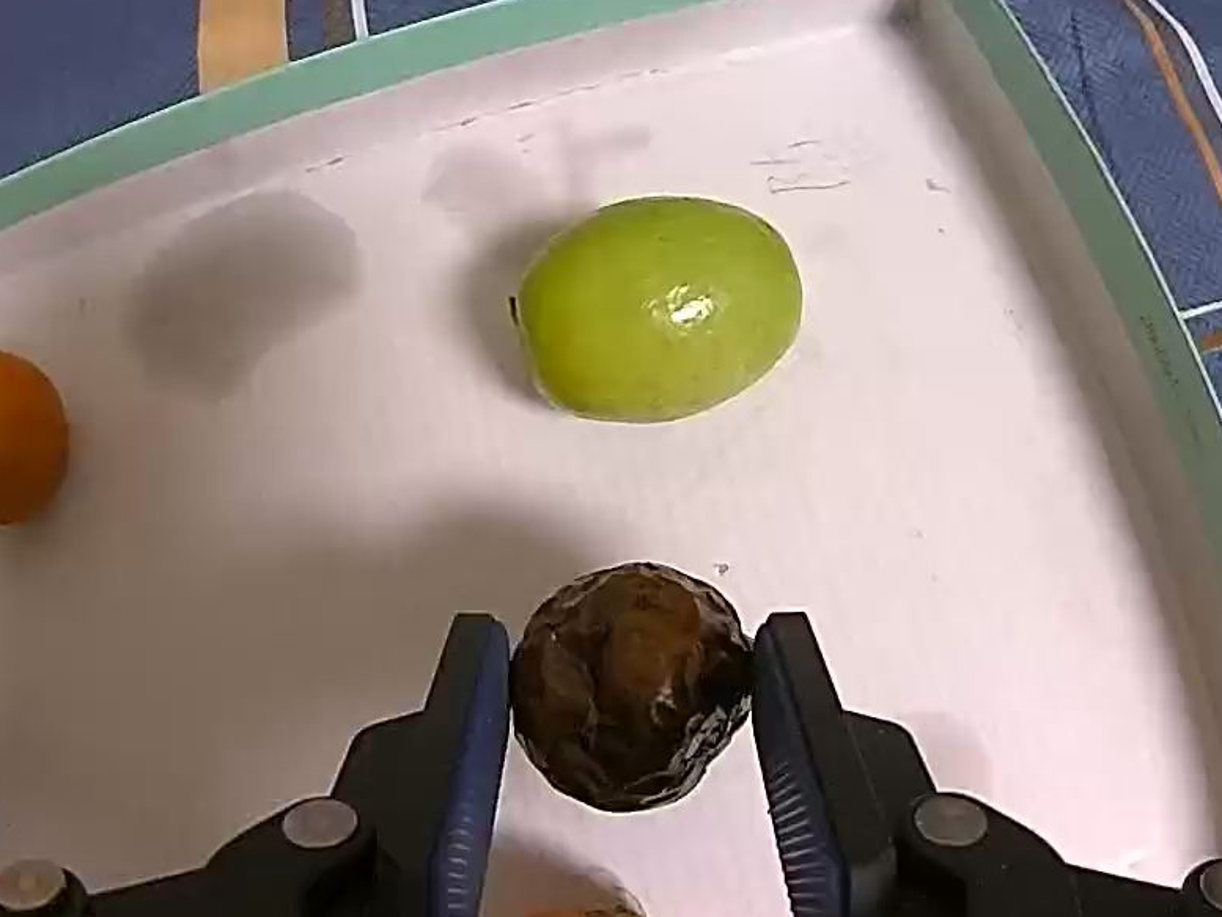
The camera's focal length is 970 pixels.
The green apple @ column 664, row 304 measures 1.9 in across.
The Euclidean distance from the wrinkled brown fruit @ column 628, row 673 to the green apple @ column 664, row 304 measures 2.7 in.
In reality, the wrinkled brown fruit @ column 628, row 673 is 1.1 in wide.
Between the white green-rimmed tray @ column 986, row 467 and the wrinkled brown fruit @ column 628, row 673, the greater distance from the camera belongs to the white green-rimmed tray.
